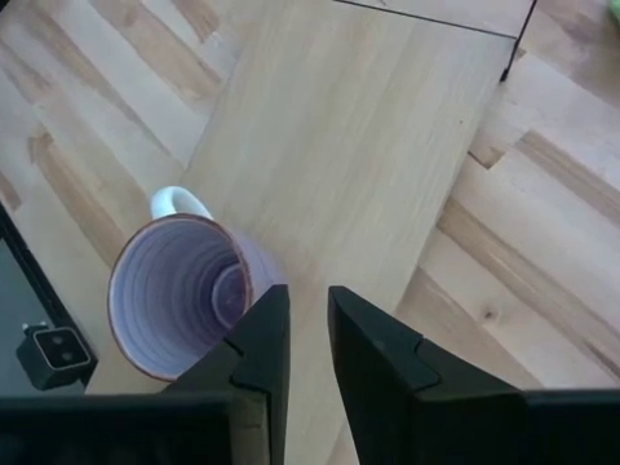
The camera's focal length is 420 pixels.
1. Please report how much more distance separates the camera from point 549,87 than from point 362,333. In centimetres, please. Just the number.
24.5
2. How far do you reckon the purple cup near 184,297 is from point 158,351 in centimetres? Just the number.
5.6
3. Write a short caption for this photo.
Gripper beside a pale purple mug
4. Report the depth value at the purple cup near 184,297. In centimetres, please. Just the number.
27.6
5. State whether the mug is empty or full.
The mug looks empty.
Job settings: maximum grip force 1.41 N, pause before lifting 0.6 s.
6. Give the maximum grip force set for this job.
The maximum grip force is 1.41 N.
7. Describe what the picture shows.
A black two-fingered gripper is over a wooden surface with a pale purple mug beside it, and a small dark device sits at the left edge.
